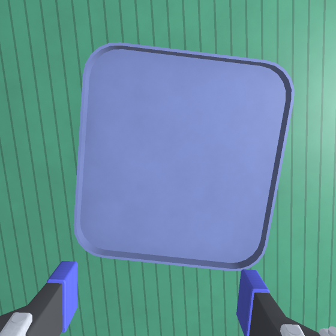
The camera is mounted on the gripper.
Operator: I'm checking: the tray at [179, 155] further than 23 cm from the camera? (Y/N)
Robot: Y
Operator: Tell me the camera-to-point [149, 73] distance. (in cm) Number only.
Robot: 33.3
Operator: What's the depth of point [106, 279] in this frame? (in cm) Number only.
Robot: 38.0
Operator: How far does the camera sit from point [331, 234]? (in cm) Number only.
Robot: 37.1
